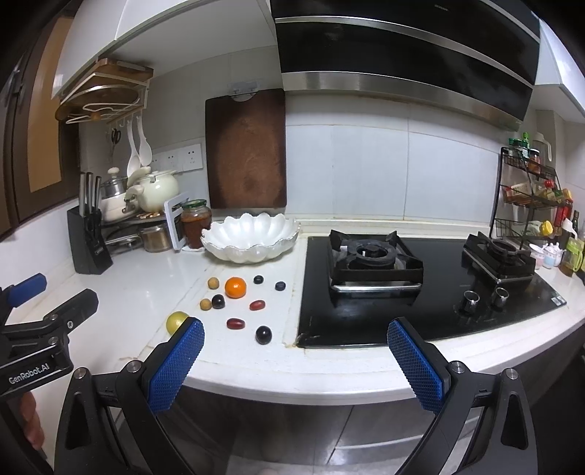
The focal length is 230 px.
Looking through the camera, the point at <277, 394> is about 10.1 inches away.
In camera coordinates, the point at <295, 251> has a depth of 25.2 inches.
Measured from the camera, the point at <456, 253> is 22.6 inches away.
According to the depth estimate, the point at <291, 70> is 18.1 inches from the camera.
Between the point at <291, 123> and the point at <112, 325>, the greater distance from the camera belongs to the point at <291, 123>.
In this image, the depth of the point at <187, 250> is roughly 26.5 inches.
